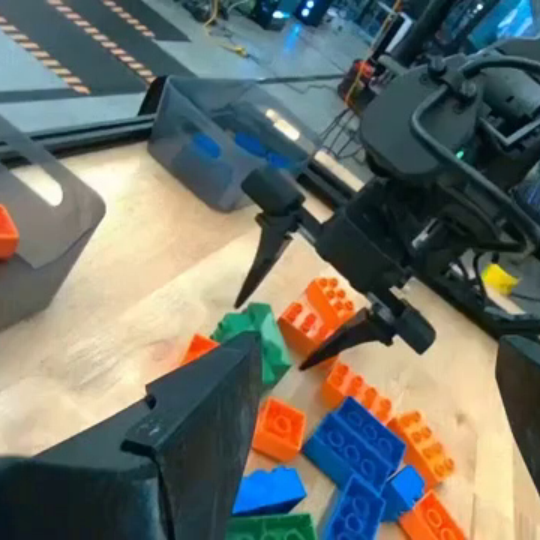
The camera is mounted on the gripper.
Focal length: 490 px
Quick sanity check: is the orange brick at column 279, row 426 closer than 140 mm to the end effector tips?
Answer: No.
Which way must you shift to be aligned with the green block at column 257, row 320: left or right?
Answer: Left.
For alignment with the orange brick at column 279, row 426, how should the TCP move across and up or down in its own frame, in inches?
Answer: Left 2 in, down 7 in.
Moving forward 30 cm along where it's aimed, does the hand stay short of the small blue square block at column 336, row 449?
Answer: No.
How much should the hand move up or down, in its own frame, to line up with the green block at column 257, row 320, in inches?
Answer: Down 4 in.
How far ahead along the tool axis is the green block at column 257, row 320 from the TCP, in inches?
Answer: 10 in.
